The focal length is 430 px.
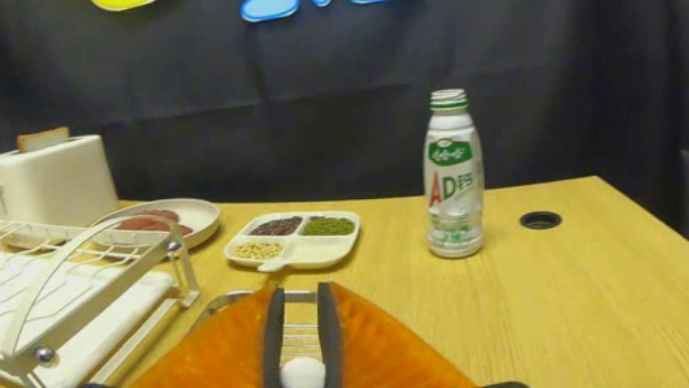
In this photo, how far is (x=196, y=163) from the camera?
31.55 inches

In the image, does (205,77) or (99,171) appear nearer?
(99,171)

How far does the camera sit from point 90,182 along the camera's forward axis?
1.981 feet

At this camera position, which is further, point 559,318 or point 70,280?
point 70,280

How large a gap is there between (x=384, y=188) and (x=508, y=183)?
9.10 inches

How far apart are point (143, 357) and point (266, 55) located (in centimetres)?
62.1

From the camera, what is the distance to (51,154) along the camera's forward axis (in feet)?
1.692

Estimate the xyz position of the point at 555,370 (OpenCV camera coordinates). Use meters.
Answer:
(0.141, 0.141, 0.238)

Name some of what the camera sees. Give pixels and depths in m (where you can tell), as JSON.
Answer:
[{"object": "tall white bottle", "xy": [454, 176], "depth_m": 0.415}, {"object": "spoon", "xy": [301, 378]}, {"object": "white wire dish rack", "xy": [9, 291]}, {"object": "white toaster", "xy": [50, 179], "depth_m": 0.511}]

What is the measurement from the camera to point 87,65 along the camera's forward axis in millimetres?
753

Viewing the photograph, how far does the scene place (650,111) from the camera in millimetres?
632

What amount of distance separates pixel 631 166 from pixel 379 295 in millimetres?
611

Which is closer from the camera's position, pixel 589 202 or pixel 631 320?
pixel 631 320

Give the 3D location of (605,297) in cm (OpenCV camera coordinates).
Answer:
(22.3, 11.2, 30.9)

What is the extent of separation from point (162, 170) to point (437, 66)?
0.583 metres

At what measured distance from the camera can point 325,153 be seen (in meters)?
0.776

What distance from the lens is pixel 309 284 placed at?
42.4 centimetres

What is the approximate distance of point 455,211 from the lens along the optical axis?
0.428 meters
